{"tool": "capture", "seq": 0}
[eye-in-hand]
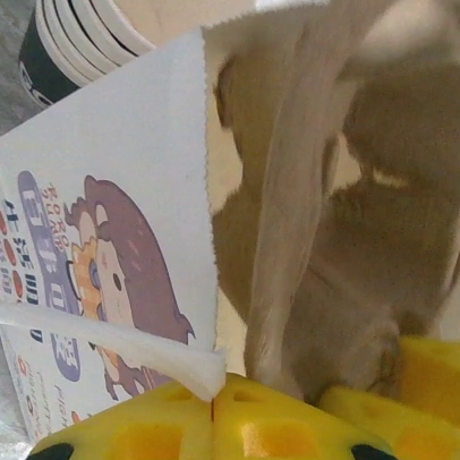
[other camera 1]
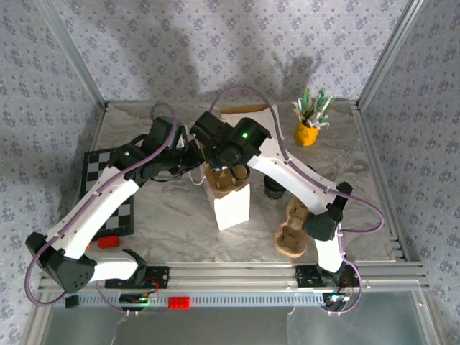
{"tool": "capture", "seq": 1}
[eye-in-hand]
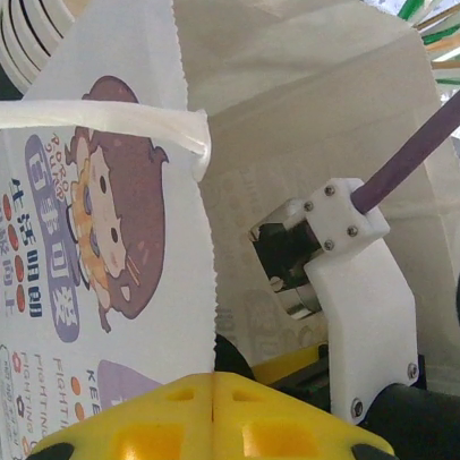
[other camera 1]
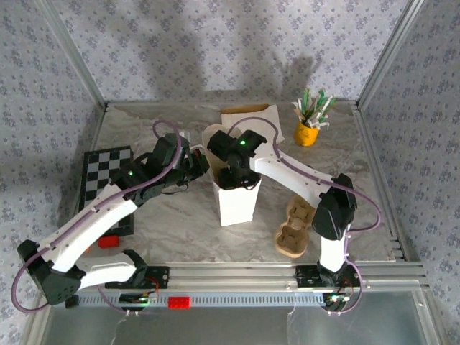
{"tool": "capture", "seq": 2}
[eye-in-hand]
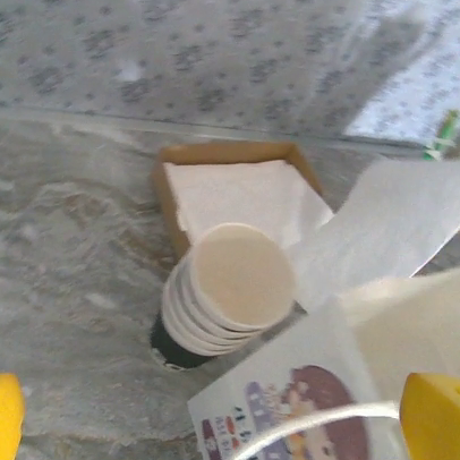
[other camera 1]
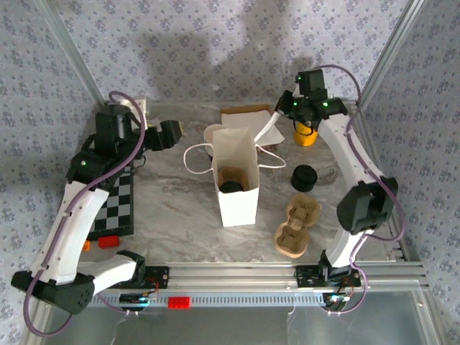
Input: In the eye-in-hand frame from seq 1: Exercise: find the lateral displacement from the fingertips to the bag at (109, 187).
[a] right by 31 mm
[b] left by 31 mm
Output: b
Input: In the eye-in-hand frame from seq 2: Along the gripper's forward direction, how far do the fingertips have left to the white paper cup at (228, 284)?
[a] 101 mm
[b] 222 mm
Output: b
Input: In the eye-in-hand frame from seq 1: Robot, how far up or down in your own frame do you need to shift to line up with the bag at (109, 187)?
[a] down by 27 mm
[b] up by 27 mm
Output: b
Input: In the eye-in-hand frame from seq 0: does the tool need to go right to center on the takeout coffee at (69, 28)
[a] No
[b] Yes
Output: a
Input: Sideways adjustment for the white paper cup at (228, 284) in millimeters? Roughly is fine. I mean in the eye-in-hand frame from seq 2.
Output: right by 14 mm
